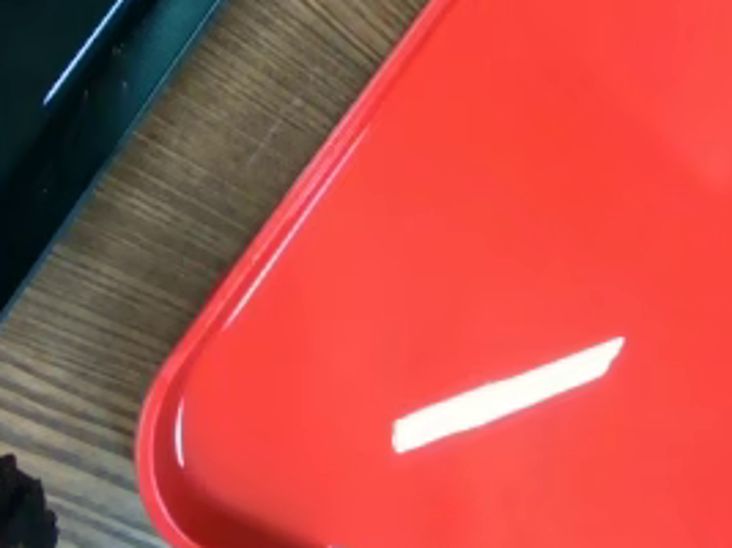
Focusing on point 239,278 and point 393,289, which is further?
point 393,289

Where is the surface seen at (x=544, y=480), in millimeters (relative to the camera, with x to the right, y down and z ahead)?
(70, 80, 347)

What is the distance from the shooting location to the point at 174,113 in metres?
0.245

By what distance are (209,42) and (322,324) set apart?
0.300 ft

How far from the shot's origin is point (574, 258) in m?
0.322

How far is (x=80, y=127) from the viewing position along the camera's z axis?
0.722ft

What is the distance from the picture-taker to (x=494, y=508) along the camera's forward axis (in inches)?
13.32

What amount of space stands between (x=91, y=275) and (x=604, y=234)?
0.588 ft

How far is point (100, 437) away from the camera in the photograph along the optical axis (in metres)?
0.263

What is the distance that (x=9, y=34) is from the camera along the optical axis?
8.67 inches

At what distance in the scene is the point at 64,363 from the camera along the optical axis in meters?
0.253

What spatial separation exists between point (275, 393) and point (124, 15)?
119 mm

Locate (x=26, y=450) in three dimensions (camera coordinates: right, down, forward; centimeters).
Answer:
(-8.9, 4.6, 25.5)

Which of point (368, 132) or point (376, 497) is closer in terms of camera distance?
point (368, 132)

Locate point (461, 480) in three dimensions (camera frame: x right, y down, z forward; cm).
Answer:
(3.6, 7.4, 32.7)

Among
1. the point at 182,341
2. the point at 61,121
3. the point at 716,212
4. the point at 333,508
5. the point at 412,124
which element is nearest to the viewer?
the point at 61,121

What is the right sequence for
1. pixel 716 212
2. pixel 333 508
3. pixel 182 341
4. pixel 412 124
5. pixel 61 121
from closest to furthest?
pixel 61 121 → pixel 182 341 → pixel 412 124 → pixel 333 508 → pixel 716 212

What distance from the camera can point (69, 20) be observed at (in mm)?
225

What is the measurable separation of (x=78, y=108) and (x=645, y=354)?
0.236 m

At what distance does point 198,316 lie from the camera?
25.0 cm

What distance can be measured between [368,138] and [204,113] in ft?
0.164

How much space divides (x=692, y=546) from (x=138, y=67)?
0.329m
